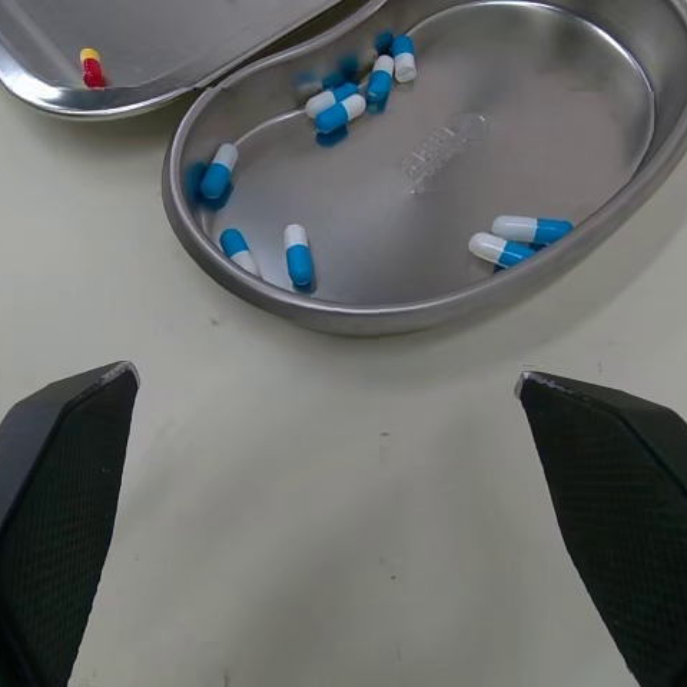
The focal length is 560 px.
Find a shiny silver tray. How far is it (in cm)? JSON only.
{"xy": [560, 108], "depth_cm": 19.3}
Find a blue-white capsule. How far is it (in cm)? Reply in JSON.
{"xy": [216, 179], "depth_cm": 18.1}
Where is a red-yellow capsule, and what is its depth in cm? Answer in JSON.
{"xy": [92, 72], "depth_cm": 21.2}
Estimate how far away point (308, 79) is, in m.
0.192
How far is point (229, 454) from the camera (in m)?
0.152
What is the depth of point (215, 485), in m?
0.148
